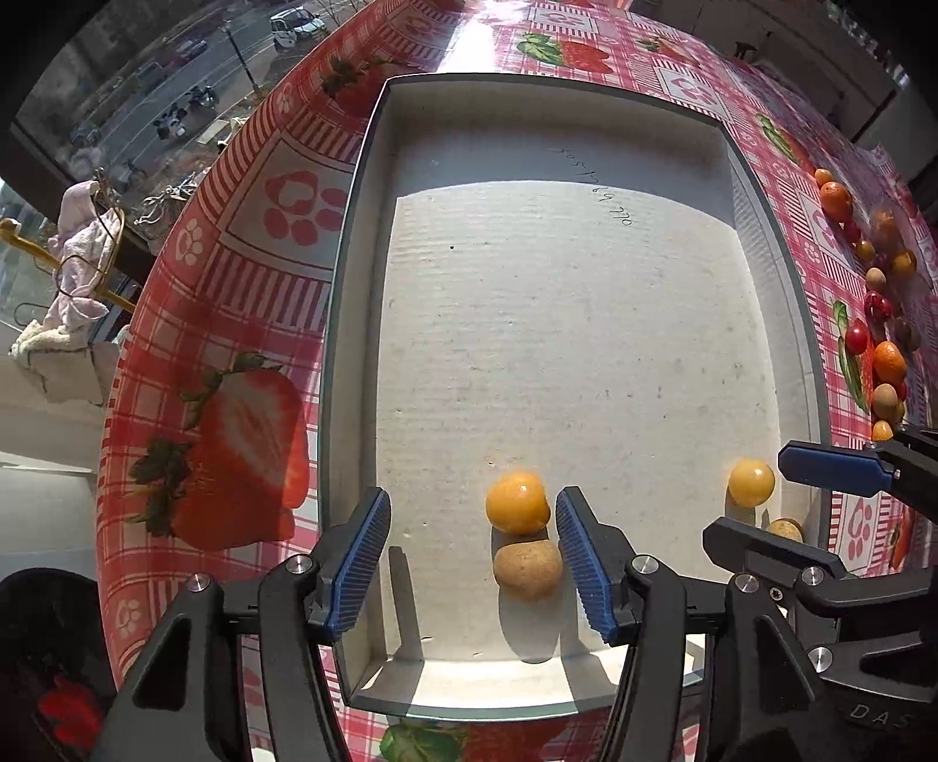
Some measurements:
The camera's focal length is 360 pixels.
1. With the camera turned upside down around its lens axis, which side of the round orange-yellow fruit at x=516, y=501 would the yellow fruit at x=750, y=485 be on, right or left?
Left
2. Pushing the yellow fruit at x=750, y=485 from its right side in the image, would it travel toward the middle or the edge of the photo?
The middle
